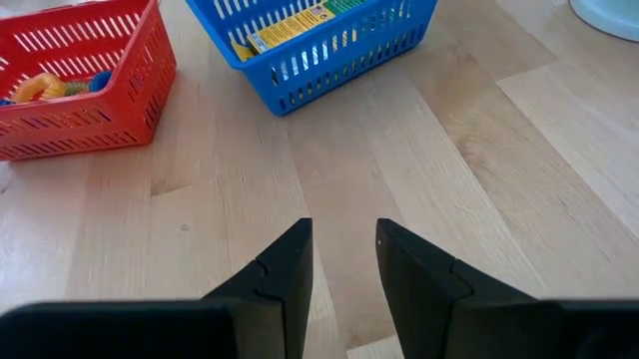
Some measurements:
Counting only the direction the gripper points, the red basket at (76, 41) is ahead of the jaw tips by 18.7 cm.
In the gripper's own frame, the red basket's up/down displacement from the approach line is 6.8 cm up.
From the hand's current position, the red basket is to the left.
